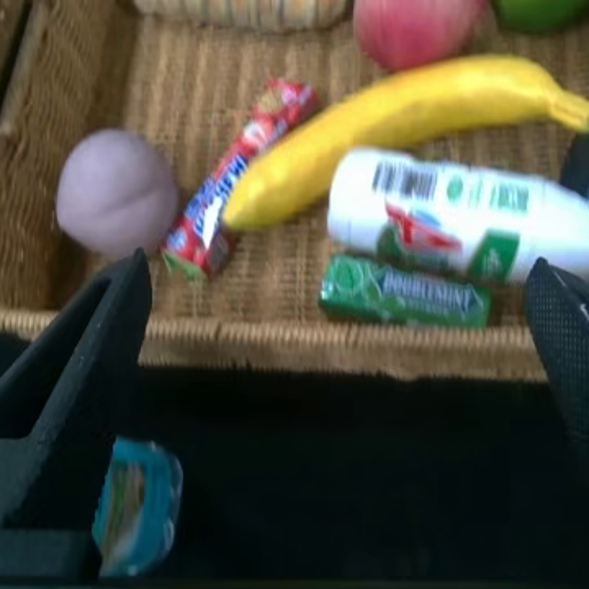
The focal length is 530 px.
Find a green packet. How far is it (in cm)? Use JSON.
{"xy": [408, 290], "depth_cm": 26.2}
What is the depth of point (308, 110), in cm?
29.7
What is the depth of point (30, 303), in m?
0.29
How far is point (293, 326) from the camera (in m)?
0.22
